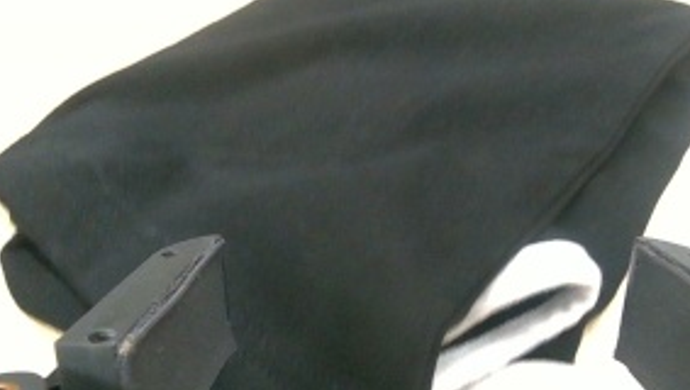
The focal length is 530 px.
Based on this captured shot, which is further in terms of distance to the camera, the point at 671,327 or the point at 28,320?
the point at 28,320

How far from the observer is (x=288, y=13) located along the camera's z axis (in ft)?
0.760

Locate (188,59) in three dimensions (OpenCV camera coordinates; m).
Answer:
(-0.061, -0.052, 0.214)

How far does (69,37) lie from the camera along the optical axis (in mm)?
258

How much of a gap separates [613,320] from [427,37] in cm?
12.3

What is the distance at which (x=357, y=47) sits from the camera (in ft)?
0.676

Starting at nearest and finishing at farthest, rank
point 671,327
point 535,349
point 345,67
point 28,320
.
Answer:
point 671,327, point 535,349, point 28,320, point 345,67

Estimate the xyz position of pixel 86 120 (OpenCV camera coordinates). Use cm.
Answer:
(-9.7, -2.8, 20.6)

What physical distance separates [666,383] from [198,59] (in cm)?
19.1

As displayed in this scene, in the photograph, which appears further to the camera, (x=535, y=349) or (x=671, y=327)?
(x=535, y=349)

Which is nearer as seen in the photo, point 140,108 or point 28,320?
point 28,320

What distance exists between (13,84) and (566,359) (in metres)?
0.248

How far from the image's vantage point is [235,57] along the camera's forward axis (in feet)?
0.693

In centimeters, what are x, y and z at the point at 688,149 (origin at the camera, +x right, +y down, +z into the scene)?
(11.1, -1.5, 16.6)

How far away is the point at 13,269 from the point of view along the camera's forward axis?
0.170m

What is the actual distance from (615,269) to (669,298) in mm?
61

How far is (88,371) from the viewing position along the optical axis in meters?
0.062

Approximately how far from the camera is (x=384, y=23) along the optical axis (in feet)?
0.685

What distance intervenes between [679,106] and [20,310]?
0.225m

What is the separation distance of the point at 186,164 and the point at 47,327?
6.6 centimetres

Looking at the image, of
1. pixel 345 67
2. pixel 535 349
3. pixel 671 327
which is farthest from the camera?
pixel 345 67

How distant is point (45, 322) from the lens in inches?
6.29

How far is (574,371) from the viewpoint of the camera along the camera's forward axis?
0.123 metres
